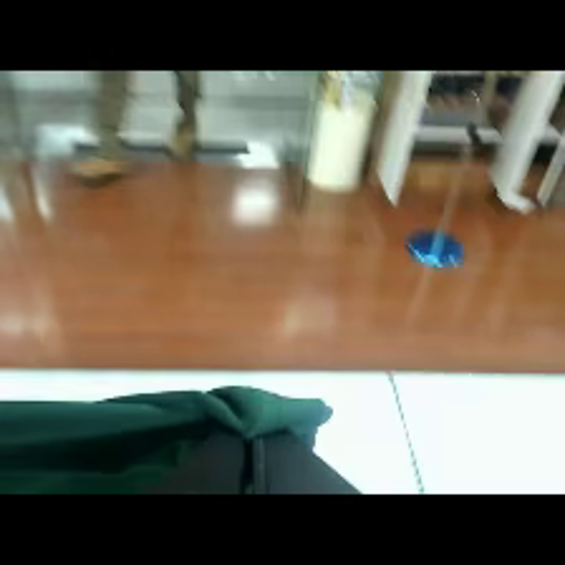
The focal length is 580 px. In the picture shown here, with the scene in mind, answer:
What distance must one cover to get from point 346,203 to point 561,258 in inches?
18.72

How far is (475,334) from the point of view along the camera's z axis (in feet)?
3.444

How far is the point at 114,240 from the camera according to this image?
3.852 ft

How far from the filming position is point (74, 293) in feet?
3.418

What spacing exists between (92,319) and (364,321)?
48.3cm

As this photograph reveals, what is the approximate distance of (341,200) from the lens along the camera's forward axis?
136.7cm

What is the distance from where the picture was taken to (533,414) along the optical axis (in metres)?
0.899

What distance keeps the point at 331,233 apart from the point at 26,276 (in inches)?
24.88

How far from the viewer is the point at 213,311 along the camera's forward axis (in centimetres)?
103.6

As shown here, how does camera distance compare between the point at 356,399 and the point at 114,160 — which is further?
the point at 114,160

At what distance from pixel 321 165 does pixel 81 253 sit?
0.628 metres

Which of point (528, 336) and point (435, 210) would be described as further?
point (435, 210)

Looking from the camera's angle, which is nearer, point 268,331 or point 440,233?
point 268,331

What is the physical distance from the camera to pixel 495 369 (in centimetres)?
98.4

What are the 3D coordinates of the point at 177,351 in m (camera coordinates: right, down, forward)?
(-0.111, 0.060, 0.951)

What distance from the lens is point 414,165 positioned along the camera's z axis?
1.518m

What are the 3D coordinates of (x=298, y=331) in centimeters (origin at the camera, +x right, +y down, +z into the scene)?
(9.4, 2.9, 101.4)

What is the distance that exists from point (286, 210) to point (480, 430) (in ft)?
2.174

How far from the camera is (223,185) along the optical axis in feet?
4.524

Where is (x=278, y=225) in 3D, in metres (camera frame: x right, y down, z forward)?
(0.074, -0.197, 1.272)

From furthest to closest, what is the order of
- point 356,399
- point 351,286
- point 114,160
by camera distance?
point 114,160 > point 351,286 > point 356,399

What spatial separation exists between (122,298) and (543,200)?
3.476 ft

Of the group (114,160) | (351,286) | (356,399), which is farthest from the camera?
(114,160)
